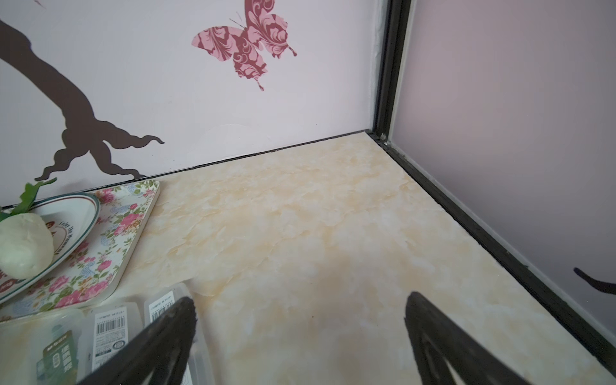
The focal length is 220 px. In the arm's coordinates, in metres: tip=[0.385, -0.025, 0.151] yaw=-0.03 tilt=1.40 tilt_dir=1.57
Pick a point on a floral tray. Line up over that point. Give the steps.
Floral tray: pixel (84, 279)
Going straight down, the gripper lands: below the picture
Gap right in the picture ≈ -0.291 m
Gap up in the picture ≈ 0.103 m
Picture right, in the arm's axes = (cos(yaw), sin(yaw)) = (cos(-0.03), sin(-0.03)) = (1.000, -0.030)
Picture up, in the arm's axes = (-sin(yaw), cos(yaw)) = (0.030, 1.000)
Move = gap right × picture right + gap up × picture up = -0.291 × (1.000, -0.030) + 0.103 × (0.030, 1.000) = (-0.288, 0.112) m
Goal = tip + move = (0.385, -0.025) + (-0.288, 0.112) = (0.097, 0.087) m
Distance to move = √((-0.288)² + 0.112²) = 0.309 m
Already lined up (within 0.02 m)? 0.309 ≥ 0.02, so no
